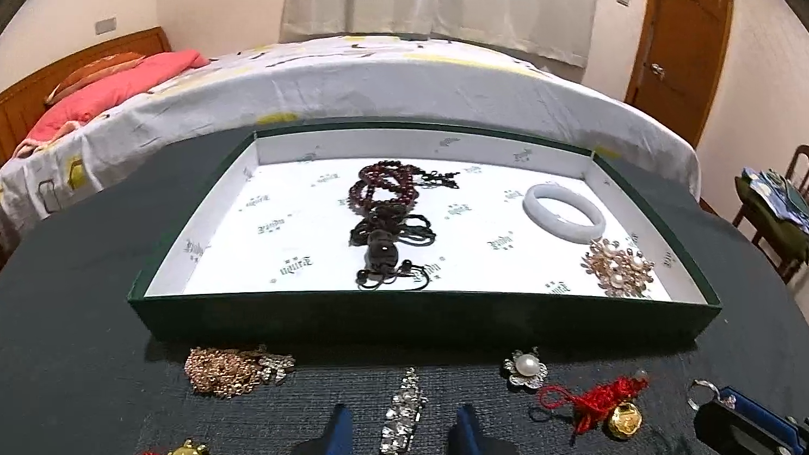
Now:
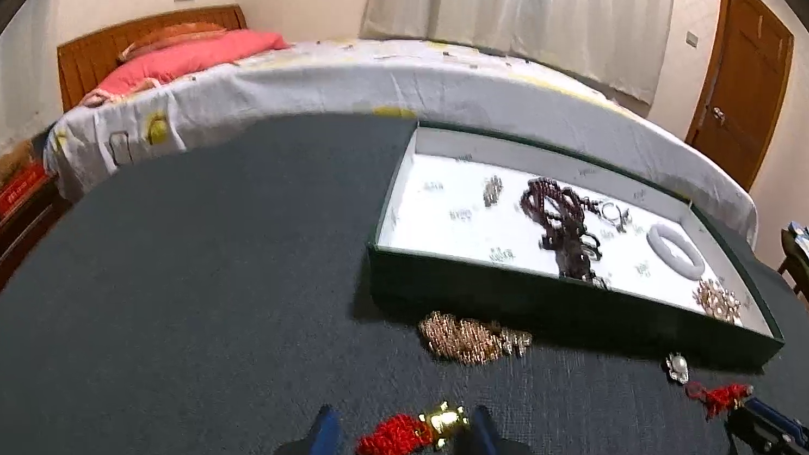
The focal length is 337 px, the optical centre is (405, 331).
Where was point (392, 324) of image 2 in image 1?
[170, 362]
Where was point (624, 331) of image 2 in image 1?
[425, 335]
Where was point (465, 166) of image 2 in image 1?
[307, 167]
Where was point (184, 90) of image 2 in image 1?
[94, 130]
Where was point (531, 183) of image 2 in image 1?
[364, 170]
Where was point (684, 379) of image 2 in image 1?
[536, 383]
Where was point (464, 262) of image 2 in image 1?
[191, 298]
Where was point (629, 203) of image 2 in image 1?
[509, 166]
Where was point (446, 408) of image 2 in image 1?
[188, 446]
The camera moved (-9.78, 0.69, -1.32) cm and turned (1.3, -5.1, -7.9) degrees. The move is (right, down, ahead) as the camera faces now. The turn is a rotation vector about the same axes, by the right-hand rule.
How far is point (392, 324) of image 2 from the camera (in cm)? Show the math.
Same point in image 1: (170, 362)
Lens distortion: too large to triangulate
Depth by eye ≈ 15.8 cm
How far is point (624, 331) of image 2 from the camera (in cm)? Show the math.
Same point in image 1: (425, 335)
Lens distortion: too large to triangulate
Depth by eye ≈ 15.4 cm
